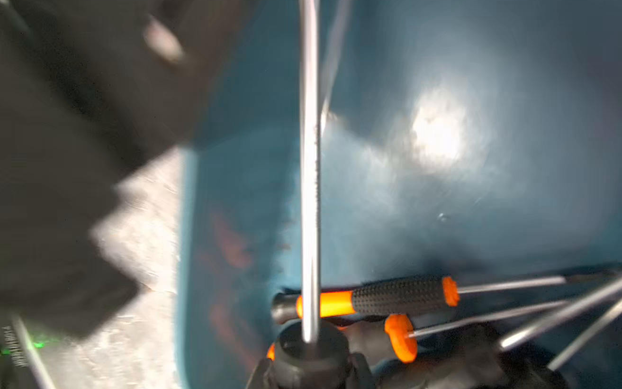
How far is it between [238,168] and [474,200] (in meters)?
0.088

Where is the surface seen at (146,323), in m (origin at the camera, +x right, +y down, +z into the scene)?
(-0.122, 0.089, 0.233)

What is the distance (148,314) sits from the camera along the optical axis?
0.763ft

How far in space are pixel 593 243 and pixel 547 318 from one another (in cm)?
2.9

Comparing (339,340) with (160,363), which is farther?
(160,363)

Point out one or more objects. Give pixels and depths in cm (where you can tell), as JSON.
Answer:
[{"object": "box floor", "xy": [498, 72], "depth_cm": 10.9}, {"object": "screwdriver", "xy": [311, 171]}]

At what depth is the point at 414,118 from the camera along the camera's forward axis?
0.398 ft

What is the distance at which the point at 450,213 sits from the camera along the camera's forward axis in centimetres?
12.5

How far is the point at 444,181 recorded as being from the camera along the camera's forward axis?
12.3 centimetres

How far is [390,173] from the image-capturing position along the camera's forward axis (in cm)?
13.0

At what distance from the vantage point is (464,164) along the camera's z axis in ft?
0.390

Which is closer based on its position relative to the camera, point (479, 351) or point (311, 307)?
point (311, 307)

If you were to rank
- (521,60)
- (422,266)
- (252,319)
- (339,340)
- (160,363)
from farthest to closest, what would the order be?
(160,363) → (252,319) → (422,266) → (521,60) → (339,340)

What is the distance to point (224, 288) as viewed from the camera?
0.135 m

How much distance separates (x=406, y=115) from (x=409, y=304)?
0.235ft

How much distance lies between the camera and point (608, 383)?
108 millimetres

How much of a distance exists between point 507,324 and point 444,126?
7.8 centimetres

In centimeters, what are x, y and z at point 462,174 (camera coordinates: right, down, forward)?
(5.7, -0.7, 12.0)
